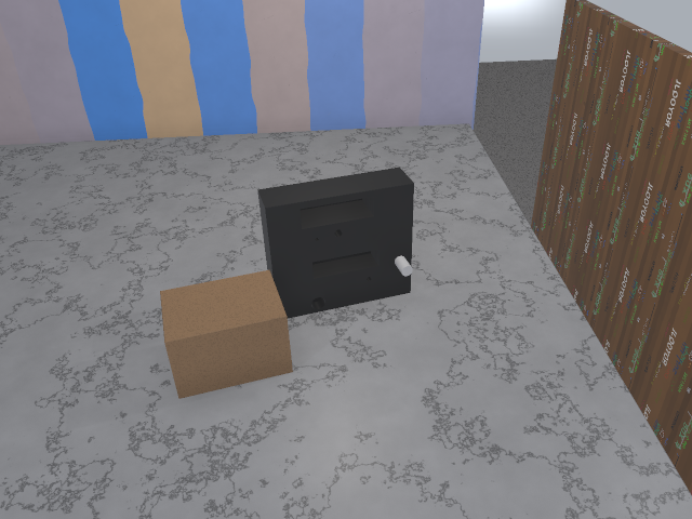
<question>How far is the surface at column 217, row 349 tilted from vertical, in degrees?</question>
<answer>0°.</answer>
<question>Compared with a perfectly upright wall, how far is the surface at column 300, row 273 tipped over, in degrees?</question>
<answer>0°.</answer>
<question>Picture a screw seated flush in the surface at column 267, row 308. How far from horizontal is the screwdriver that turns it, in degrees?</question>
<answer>90°.</answer>
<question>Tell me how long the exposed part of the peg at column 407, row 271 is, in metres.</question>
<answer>0.026 m.</answer>
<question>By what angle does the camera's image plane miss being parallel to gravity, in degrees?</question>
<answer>33°.</answer>
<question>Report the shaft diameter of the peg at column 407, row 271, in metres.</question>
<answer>0.016 m.</answer>
